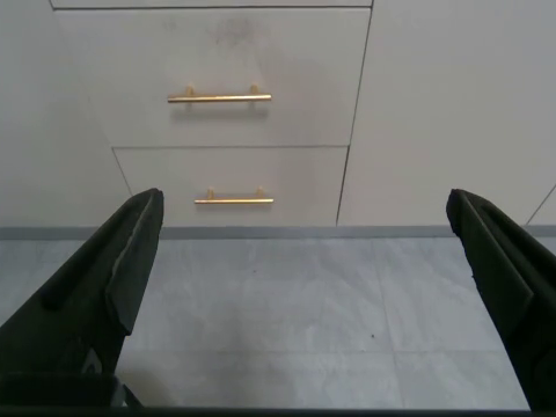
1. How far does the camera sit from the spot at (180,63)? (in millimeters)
580 mm.
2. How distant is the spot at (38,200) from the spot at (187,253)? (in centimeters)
34.5 cm.
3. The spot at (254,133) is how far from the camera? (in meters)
0.695 m.
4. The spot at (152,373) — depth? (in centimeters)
75.2 cm.
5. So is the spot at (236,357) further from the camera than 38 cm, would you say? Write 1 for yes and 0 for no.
1
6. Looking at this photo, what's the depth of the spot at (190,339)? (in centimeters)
78.8 cm.
